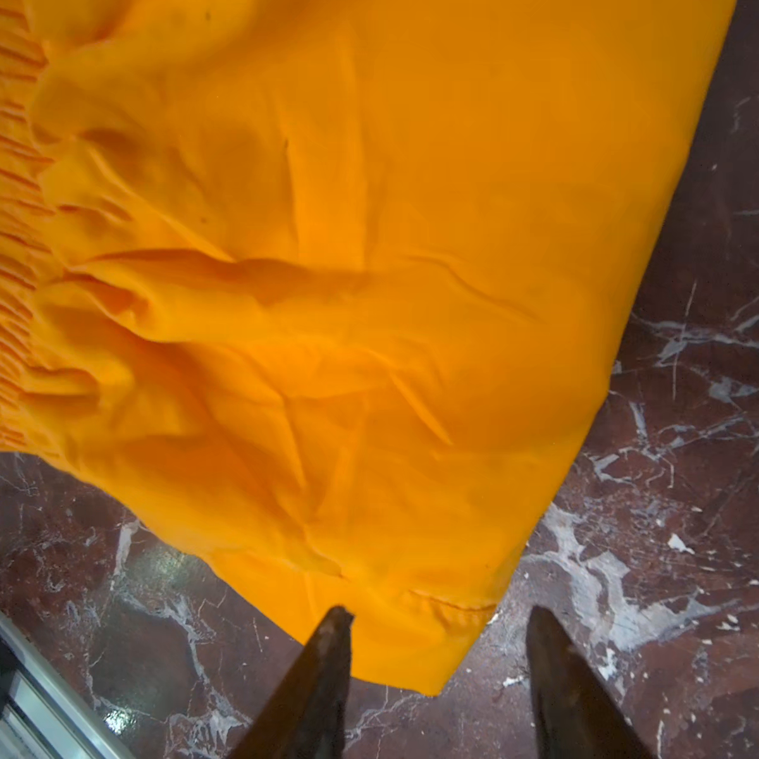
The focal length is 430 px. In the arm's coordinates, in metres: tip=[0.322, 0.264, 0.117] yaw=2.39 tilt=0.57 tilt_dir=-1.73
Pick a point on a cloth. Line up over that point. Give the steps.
Cloth: pixel (278, 275)
Where the gripper would land: (479, 546)
Offset right in the picture ≈ -0.054 m
Offset up in the picture ≈ 0.080 m
Picture right, in the arm's axes = (cos(yaw), sin(yaw)) = (cos(2.39), sin(2.39)) = (-0.731, 0.683)
Picture up, in the arm's axes = (-sin(yaw), cos(yaw)) = (-0.683, -0.731)
Move = offset right * picture right + offset up * picture up = -0.054 * (-0.731, 0.683) + 0.080 * (-0.683, -0.731) = (-0.015, -0.095) m
Goal = tip + move = (0.322, 0.264) + (-0.015, -0.095) = (0.307, 0.169) m
Length of the move = sqrt((-0.015)^2 + (-0.095)^2) = 0.096 m
Lined up to begin with (within 0.02 m)? 0.096 >= 0.02, so no
